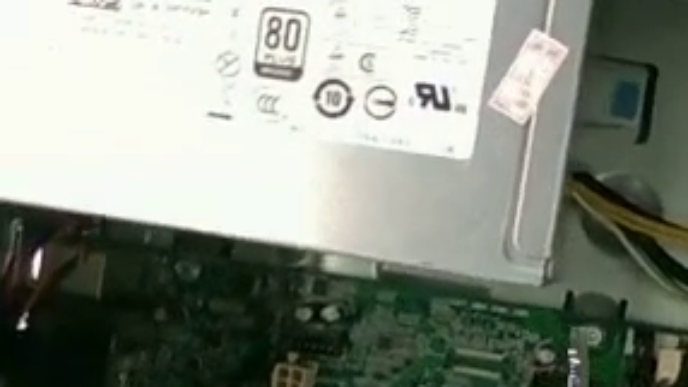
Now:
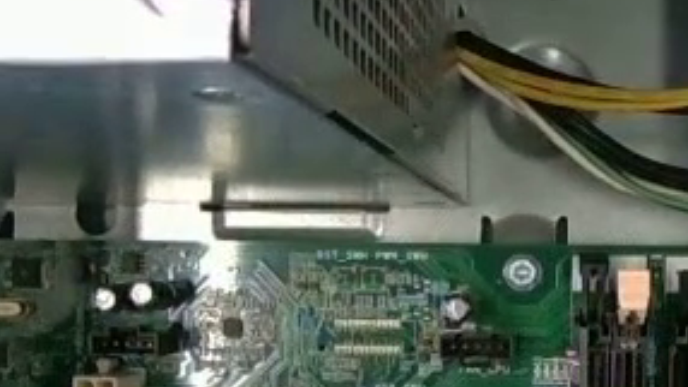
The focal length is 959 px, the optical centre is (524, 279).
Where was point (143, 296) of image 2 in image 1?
[332, 316]
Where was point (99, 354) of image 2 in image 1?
[291, 349]
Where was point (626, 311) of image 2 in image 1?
[662, 376]
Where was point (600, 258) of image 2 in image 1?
[647, 333]
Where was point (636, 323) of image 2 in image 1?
[667, 384]
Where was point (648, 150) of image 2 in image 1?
out of view
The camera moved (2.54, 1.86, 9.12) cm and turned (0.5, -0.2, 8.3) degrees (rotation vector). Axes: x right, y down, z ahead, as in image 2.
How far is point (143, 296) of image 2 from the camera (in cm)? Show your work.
Same point in image 1: (332, 316)
Lens distortion: small
Corrected for the turn = (332, 316) rotated by (-0.5, 0.2, -8.3) degrees = (343, 351)
Disparity in x = 343 − 143 = 200 px
Pixels from centre = 343 − 524 = -181 px
Depth = (focal length × move right − pixels from centre × move ahead) / disparity = (959 × 2.54 − (-181) × 9.12) / 200 = (2435.86 − (-1650.72)) / 200 = 4086.58 / 200 = 20.4 cm
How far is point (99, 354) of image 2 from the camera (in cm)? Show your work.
Same point in image 1: (291, 349)
Lens distortion: small
Corrected for the turn = (291, 349) rotated by (-0.5, 0.2, -8.3) degrees = (307, 390)
Disparity in x = 307 − 99 = 208 px
Pixels from centre = 307 − 524 = -217 px
Depth = (focal length × move right − pixels from centre × move ahead) / disparity = (959 × 2.54 − (-217) × 9.12) / 208 = (2435.86 − (-1979.04)) / 208 = 4414.9 / 208 = 21.2 cm
